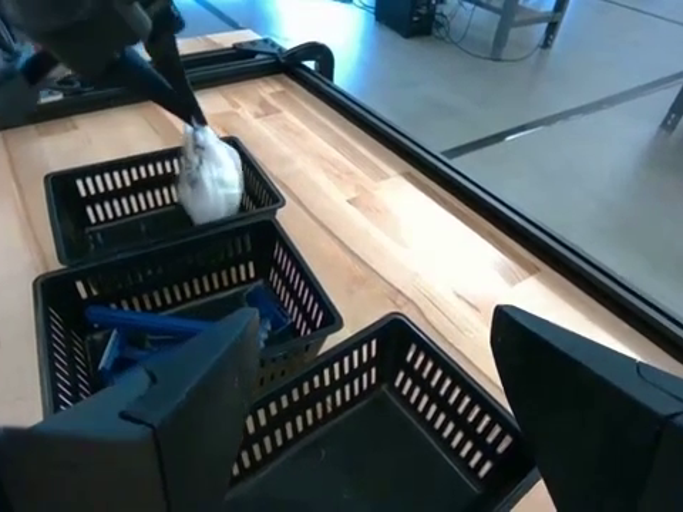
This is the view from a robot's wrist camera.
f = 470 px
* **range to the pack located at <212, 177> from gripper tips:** 26.8 cm
